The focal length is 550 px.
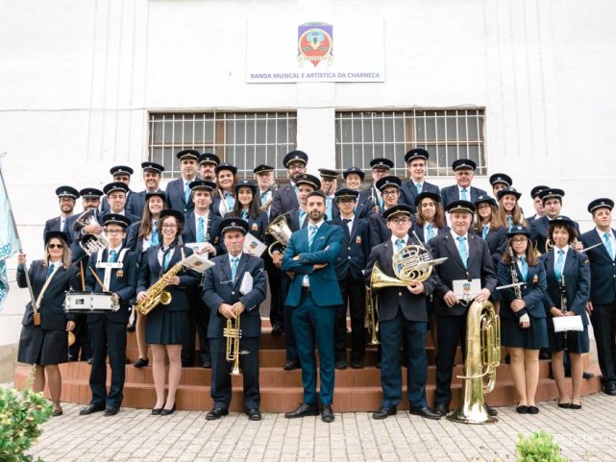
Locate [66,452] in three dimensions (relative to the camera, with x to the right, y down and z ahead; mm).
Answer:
(-2150, 1979, 5006)

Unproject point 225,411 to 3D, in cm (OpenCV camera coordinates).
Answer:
(-91, 200, 617)

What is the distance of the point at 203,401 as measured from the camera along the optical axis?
6486 mm

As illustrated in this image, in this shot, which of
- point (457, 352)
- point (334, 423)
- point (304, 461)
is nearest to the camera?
point (304, 461)

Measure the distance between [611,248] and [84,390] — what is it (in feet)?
23.9

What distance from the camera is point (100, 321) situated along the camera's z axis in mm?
6601

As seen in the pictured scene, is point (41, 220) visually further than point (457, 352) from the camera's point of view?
Yes

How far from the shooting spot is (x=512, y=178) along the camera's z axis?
10.6m

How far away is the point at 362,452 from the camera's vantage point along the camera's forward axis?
4862mm

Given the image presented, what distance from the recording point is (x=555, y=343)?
6.62m

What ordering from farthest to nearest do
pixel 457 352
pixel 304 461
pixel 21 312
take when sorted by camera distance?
pixel 21 312, pixel 457 352, pixel 304 461

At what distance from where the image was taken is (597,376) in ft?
25.0

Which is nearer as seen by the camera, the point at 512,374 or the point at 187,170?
the point at 512,374

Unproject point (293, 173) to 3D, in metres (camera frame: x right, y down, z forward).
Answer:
(-0.21, -0.85, 8.13)

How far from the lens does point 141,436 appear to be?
5463 millimetres

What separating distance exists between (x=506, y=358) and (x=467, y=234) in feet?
6.81

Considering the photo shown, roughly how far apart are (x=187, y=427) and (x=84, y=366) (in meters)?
2.55

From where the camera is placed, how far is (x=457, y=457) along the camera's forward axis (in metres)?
4.69

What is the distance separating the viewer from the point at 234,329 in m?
6.11

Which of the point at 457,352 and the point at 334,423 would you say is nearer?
the point at 334,423

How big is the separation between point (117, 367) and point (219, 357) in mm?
1307

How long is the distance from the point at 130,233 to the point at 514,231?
4.78m

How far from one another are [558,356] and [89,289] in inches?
224
